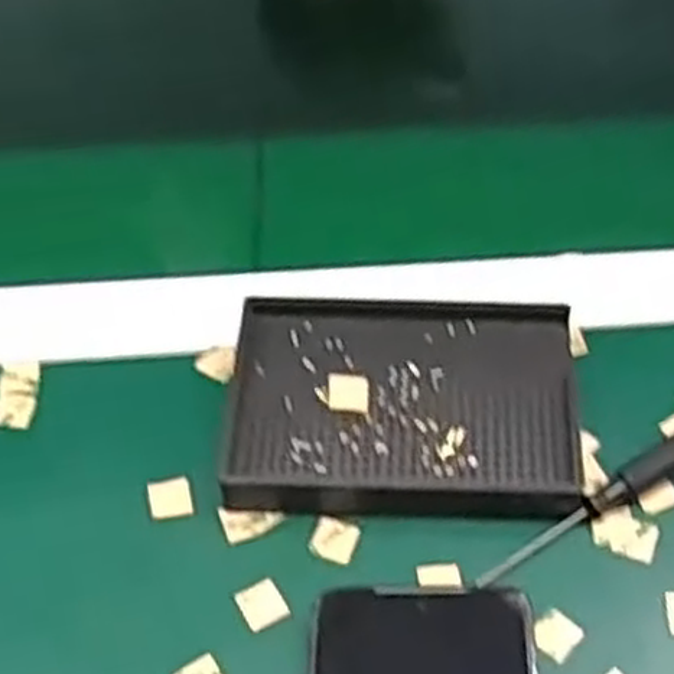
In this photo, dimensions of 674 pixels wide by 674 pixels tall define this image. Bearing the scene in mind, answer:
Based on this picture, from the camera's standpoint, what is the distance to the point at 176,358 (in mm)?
464

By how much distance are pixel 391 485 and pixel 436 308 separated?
0.089 metres

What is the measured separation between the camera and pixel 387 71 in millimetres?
1310

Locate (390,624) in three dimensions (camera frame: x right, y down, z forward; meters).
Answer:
(0.019, 0.101, 0.370)

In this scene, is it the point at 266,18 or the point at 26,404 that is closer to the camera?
the point at 26,404

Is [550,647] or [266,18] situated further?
[266,18]

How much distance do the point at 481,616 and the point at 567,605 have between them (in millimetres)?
38

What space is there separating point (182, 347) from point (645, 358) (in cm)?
19.8

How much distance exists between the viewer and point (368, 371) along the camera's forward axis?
43.5 cm

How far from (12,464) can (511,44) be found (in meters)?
0.975

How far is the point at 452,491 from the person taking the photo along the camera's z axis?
1.325ft

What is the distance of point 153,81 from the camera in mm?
1282

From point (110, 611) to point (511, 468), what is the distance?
0.159m

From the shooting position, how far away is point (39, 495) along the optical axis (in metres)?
0.429

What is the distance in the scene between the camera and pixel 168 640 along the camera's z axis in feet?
1.271

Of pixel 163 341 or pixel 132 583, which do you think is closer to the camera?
pixel 132 583

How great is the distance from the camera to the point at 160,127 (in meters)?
1.305

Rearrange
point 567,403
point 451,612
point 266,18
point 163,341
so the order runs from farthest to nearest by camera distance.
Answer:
point 266,18
point 163,341
point 567,403
point 451,612

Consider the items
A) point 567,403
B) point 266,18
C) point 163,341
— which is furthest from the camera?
point 266,18

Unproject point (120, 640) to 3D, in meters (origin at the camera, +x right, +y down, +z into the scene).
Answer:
(-0.079, 0.111, 0.389)

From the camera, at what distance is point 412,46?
1.297 metres

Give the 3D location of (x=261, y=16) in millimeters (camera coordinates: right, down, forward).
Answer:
(-85, -371, 1283)

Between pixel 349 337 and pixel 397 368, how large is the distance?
0.085 ft
